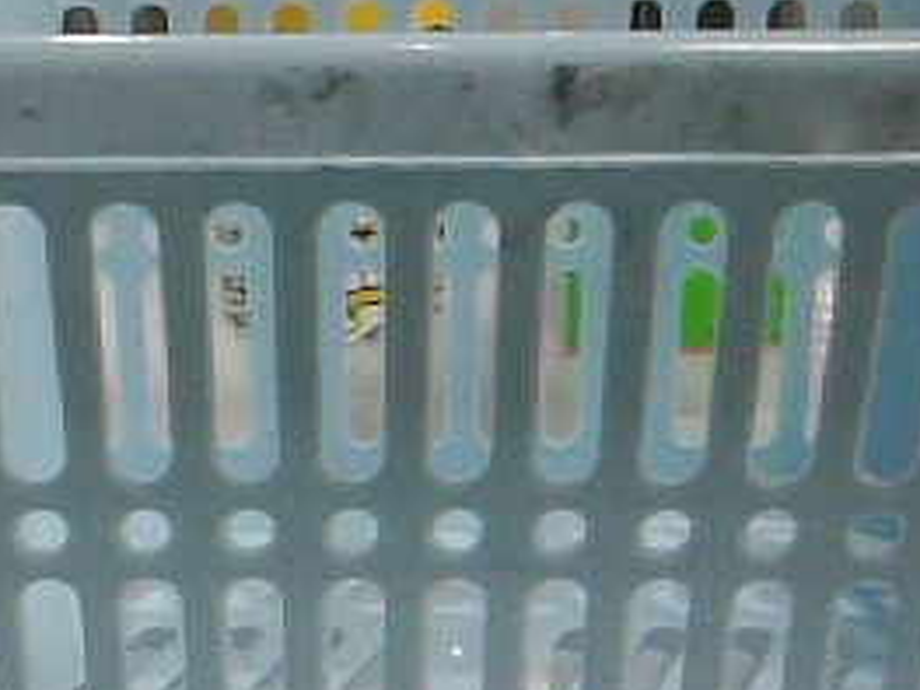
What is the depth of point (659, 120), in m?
0.259
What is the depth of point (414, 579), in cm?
31.9
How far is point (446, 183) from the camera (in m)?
0.284
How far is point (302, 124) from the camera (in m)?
0.261
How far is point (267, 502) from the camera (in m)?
0.312
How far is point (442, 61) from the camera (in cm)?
25.7
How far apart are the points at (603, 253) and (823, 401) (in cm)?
4.8
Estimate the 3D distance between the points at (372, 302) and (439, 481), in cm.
3.7
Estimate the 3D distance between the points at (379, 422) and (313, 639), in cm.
4.8
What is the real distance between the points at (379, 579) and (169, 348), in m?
0.059
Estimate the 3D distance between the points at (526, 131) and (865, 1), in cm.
23.9
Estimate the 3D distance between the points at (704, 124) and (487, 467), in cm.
7.7
